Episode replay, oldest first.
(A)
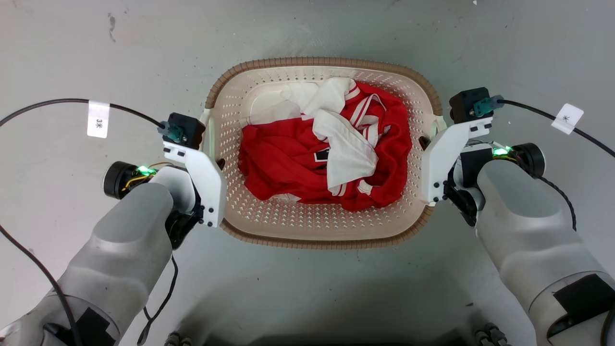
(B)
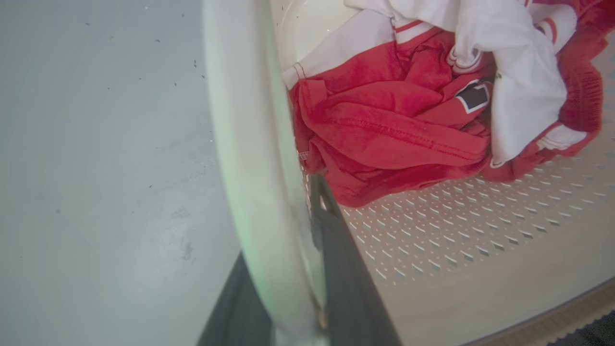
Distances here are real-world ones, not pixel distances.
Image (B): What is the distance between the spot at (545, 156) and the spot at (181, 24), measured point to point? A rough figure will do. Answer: 369 millimetres
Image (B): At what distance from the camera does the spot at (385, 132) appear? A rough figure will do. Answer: 197 millimetres
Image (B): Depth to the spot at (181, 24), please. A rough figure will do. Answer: 223 millimetres
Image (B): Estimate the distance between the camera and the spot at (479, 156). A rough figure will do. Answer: 192 millimetres
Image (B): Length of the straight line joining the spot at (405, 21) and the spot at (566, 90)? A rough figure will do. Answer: 144 millimetres
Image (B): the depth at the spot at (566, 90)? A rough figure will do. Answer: 183 millimetres
